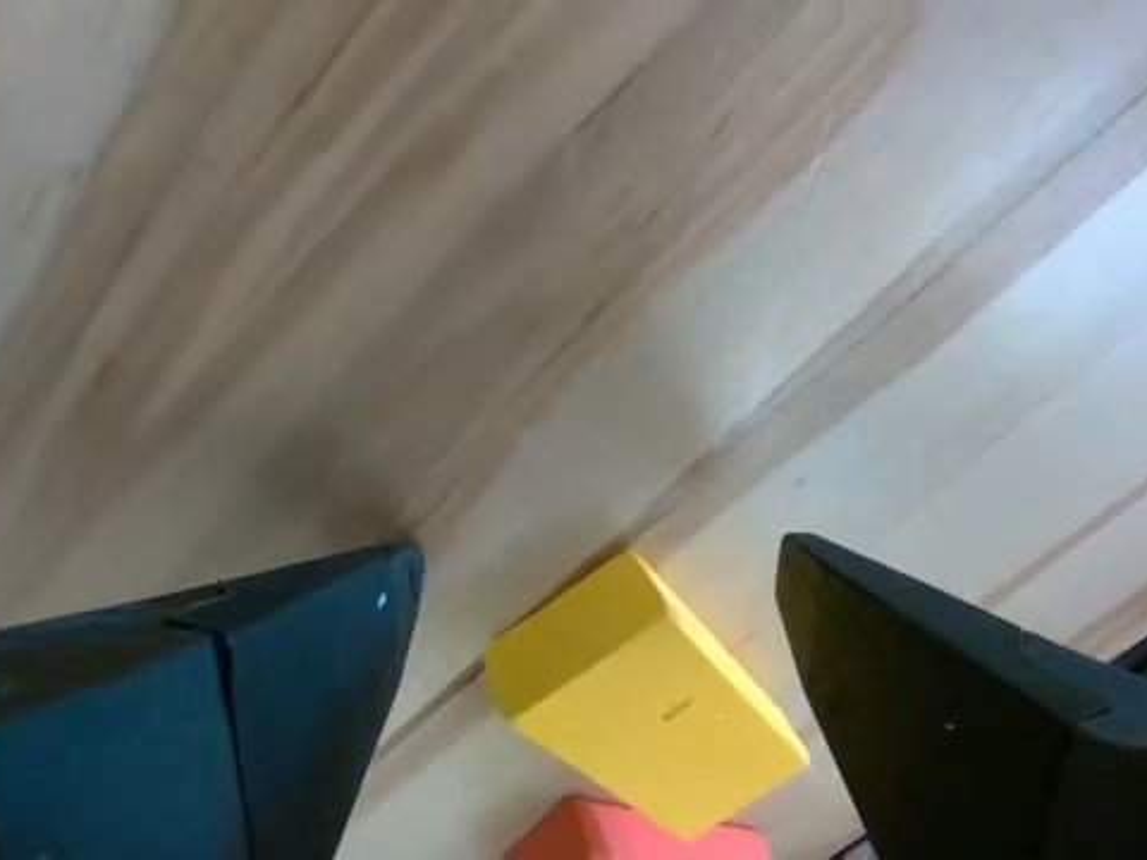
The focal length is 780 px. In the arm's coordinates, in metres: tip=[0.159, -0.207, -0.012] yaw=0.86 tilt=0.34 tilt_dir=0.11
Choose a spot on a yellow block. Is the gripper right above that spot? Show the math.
Yellow block: at (651, 701)
Where the gripper would land: (577, 561)
Offset right in the image ≈ 0.008 m
Offset up in the image ≈ -0.017 m
Image right, in the arm's axes = (cos(yaw), sin(yaw)) = (cos(0.86), sin(0.86)) = (0.652, 0.758)
Image up, in the arm's axes = (-sin(yaw), cos(yaw)) = (-0.758, 0.652)
Move = offset right × image right + offset up × image up = 0.008 × (0.652, 0.758) + (-0.017) × (-0.758, 0.652) = (0.018, -0.005) m
Target = tip + move = (0.159, -0.207) + (0.018, -0.005) = (0.177, -0.212) m
Distance to move = √(0.018² + (-0.005)²) = 0.019 m
Lined up (within 0.02 m)? 0.019 < 0.02, so yes
